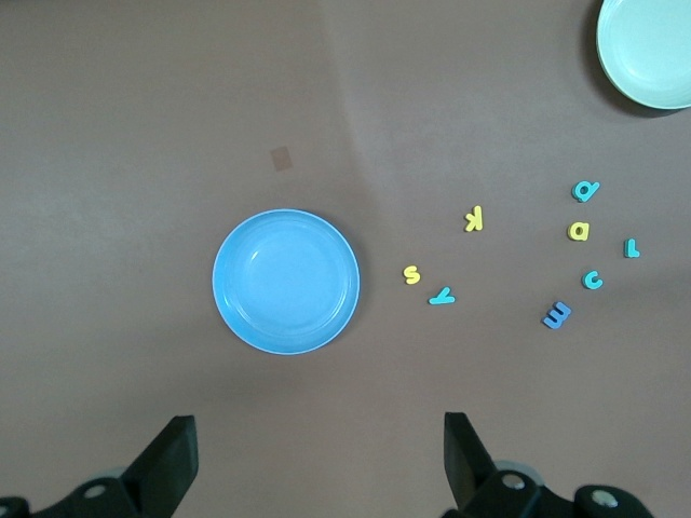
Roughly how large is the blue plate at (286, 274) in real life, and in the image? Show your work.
Real size: about 19.8 cm
Edges: (286, 209), (286, 354)
Size in pixels = 354 - 209 = 145 px
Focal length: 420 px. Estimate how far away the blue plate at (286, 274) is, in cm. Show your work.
Distance from the camera = focal length * real size / size in pixels = 420 * 19.8 / 145 = 57.4 cm
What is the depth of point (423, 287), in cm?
58.6
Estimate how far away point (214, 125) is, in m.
0.561
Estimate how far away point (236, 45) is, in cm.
54.9
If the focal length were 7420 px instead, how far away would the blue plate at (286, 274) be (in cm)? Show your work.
Distance from the camera = focal length * real size / size in pixels = 7420 * 19.8 / 145 = 1013.2 cm
